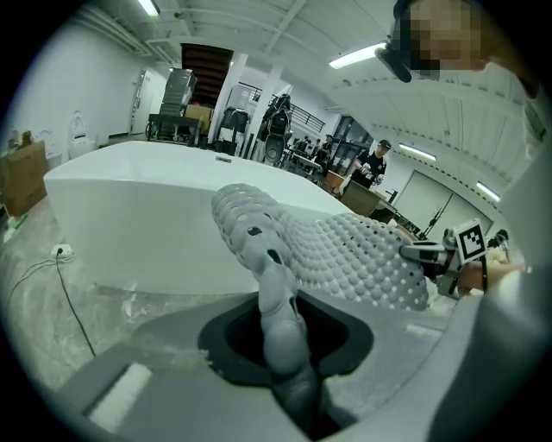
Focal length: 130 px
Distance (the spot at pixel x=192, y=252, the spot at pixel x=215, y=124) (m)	3.3
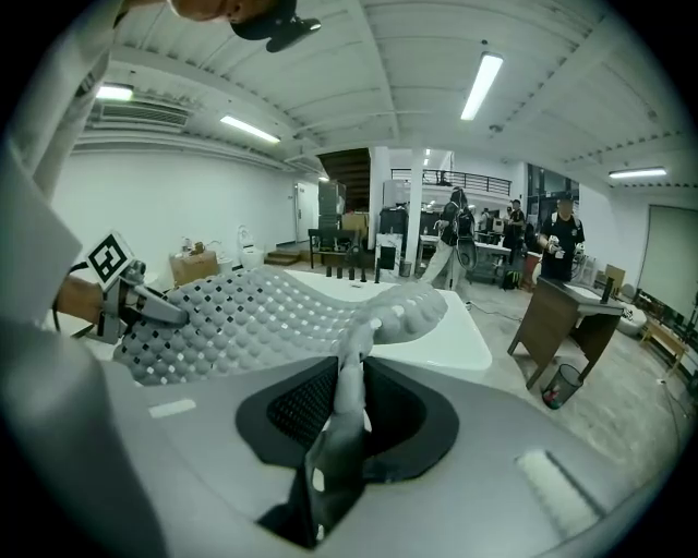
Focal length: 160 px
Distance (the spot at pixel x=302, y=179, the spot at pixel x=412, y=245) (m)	4.3
